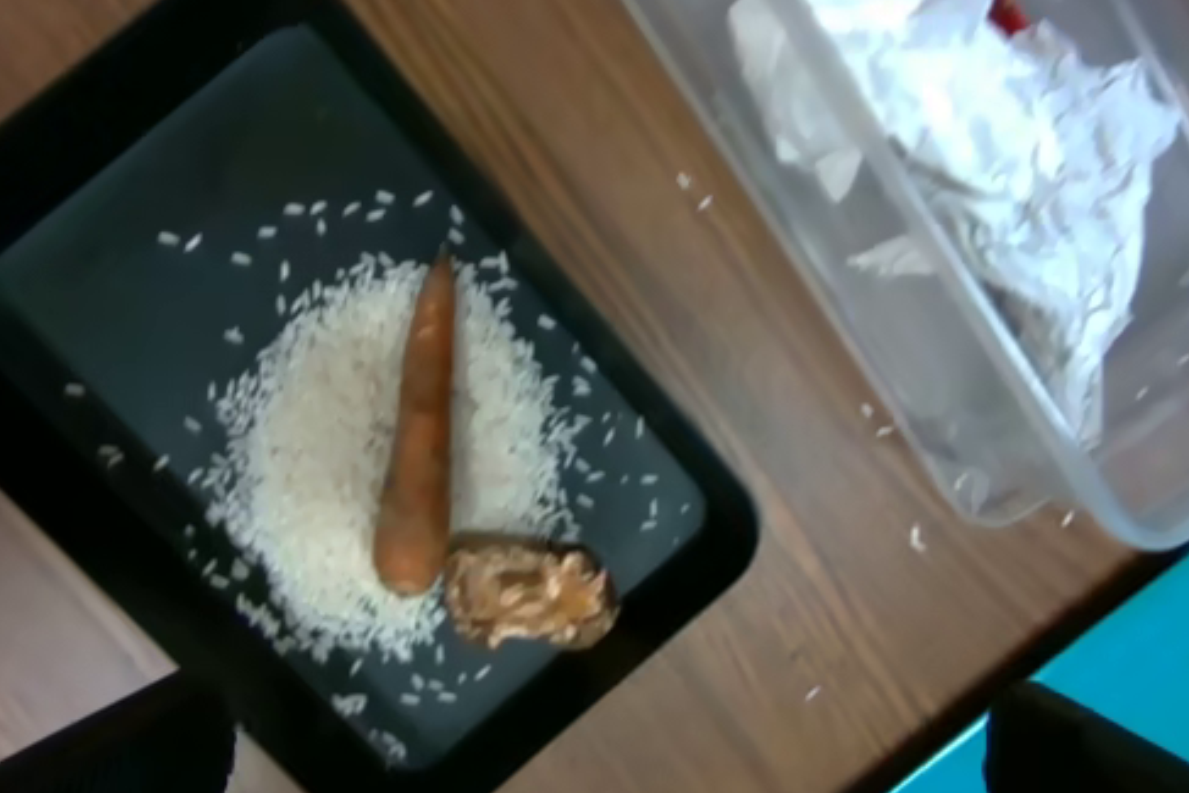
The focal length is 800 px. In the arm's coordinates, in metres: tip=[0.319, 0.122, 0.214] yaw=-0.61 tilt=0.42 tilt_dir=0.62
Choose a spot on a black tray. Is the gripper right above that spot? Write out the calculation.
Black tray: pixel (120, 235)
Going straight down, the gripper lands at: (528, 482)
Offset right in the picture ≈ -0.147 m
Offset up in the picture ≈ 0.091 m
Picture right, in the arm's axes = (cos(yaw), sin(yaw)) = (cos(-0.61), sin(-0.61)) = (0.820, -0.573)
Picture up, in the arm's axes = (-sin(yaw), cos(yaw)) = (0.573, 0.820)
Move = offset right × picture right + offset up × picture up = -0.147 × (0.820, -0.573) + 0.091 × (0.573, 0.820) = (-0.068, 0.159) m
Target = tip + move = (0.319, 0.122) + (-0.068, 0.159) = (0.251, 0.281) m
Distance to move = √((-0.068)² + 0.159²) = 0.173 m
Lined up (within 0.02 m)? 0.173 ≥ 0.02, so no
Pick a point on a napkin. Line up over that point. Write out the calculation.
Napkin: pixel (1002, 159)
Going straight down, the gripper lands at: (528, 482)
Offset right in the picture ≈ 0.163 m
Offset up in the picture ≈ 0.118 m
Picture right, in the arm's axes = (cos(yaw), sin(yaw)) = (cos(-0.61), sin(-0.61)) = (0.820, -0.573)
Picture up, in the arm's axes = (-sin(yaw), cos(yaw)) = (0.573, 0.820)
Move = offset right × picture right + offset up × picture up = 0.163 × (0.820, -0.573) + 0.118 × (0.573, 0.820) = (0.201, 0.003) m
Target = tip + move = (0.319, 0.122) + (0.201, 0.003) = (0.520, 0.125) m
Distance to move = √(0.201² + 0.003²) = 0.201 m
Lined up to begin with (within 0.02 m)? 0.201 ≥ 0.02, so no
